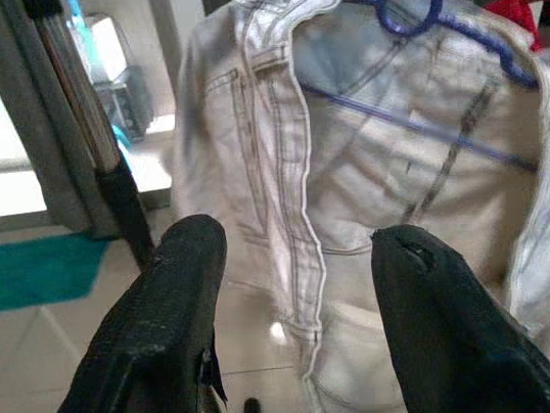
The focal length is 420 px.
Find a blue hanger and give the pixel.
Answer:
(414,3)

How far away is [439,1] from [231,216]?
0.243 meters

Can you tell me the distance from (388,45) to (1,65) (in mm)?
1095

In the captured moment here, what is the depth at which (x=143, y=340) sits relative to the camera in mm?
60

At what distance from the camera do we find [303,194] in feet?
0.918

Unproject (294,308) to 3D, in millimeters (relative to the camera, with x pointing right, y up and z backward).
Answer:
(13, -69, -276)

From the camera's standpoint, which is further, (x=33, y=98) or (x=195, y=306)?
(x=33, y=98)

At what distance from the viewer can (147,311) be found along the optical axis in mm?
64

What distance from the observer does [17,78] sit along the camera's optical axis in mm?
1020

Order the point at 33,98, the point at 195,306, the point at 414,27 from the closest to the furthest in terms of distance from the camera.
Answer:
the point at 195,306 → the point at 414,27 → the point at 33,98

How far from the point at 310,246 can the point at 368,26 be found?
0.480ft

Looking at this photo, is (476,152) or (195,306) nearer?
(195,306)

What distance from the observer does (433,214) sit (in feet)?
0.953

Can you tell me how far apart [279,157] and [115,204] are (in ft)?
0.469

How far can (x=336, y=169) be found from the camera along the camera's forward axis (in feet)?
0.914

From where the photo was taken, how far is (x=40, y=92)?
104.5cm

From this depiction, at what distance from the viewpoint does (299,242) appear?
11.12 inches

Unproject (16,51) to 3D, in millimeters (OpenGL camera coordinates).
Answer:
(-633, 380, -985)
